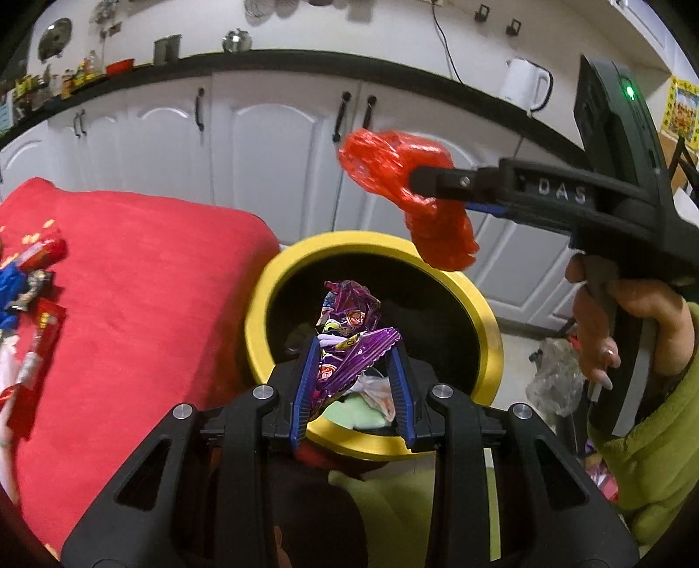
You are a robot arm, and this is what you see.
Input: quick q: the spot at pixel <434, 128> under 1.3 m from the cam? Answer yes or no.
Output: yes
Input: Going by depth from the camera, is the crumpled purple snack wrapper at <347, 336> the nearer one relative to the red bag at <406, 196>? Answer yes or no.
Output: yes
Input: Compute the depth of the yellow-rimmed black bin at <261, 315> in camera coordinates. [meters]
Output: Looks like 0.239 m.
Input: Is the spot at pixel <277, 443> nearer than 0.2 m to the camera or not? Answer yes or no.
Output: yes
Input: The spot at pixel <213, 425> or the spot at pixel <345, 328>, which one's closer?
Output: The spot at pixel <213, 425> is nearer.
